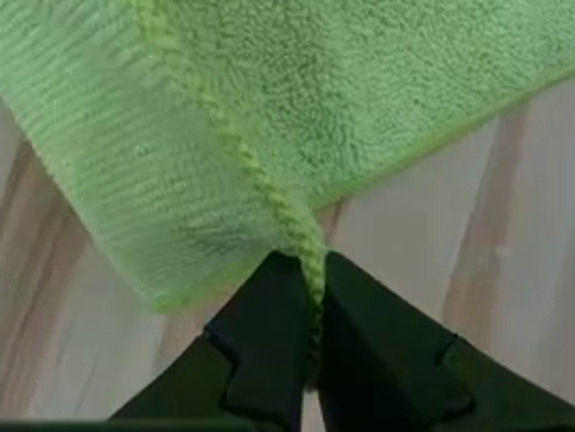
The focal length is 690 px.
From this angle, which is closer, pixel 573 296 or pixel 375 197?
pixel 375 197

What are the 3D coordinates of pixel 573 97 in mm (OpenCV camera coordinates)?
(90, -38, 222)

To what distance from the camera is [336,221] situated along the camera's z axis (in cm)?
18.6

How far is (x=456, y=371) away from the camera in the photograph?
2.73 inches

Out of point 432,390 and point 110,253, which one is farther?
point 110,253

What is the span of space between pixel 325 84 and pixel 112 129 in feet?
0.205

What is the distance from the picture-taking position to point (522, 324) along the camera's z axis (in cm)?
23.1

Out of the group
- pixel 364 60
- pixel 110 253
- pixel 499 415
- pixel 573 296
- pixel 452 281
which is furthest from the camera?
pixel 573 296

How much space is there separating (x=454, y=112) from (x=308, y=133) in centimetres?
4.8

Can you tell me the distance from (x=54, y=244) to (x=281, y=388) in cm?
9.9

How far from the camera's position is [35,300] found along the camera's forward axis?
0.495ft

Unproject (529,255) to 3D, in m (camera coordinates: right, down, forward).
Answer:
(0.076, 0.012, 0.226)

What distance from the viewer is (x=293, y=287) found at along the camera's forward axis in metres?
0.091

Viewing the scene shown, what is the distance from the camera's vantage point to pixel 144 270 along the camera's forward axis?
144 millimetres

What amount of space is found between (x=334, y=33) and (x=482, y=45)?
0.050 m

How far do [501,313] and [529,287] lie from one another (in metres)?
0.013

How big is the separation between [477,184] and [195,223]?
4.26 inches

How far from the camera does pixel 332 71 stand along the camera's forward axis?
0.171 m

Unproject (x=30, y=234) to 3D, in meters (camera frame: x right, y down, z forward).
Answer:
(-0.056, 0.004, 0.147)

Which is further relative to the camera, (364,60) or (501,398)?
(364,60)

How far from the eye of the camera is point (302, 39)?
16.5 centimetres

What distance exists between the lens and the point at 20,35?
12.4 cm

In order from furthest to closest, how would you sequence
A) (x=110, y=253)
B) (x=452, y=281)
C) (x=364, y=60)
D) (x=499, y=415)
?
(x=452, y=281) → (x=364, y=60) → (x=110, y=253) → (x=499, y=415)
